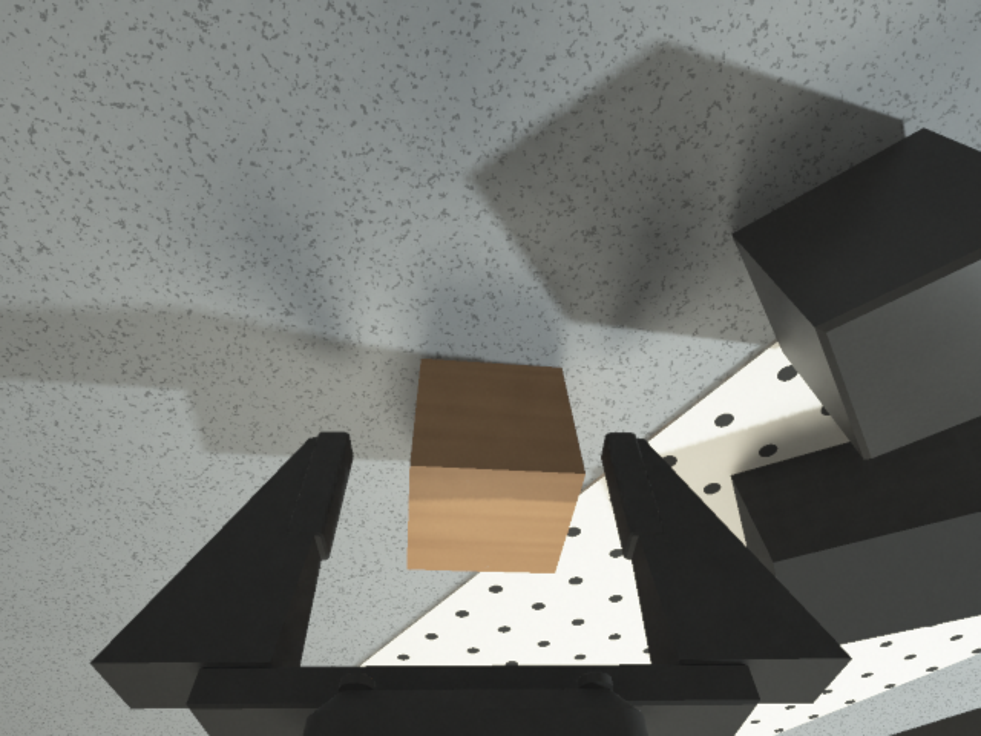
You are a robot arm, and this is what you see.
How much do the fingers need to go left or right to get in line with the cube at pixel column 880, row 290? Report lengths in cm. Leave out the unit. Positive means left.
-7
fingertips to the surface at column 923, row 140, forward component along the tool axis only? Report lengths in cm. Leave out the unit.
2
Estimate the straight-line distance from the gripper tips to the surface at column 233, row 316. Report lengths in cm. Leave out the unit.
7
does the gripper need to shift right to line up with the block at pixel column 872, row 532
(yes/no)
yes
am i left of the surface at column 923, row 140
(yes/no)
yes
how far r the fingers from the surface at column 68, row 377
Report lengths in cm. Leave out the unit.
11
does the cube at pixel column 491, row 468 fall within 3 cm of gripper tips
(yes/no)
yes
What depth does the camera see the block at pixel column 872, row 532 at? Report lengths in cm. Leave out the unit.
15
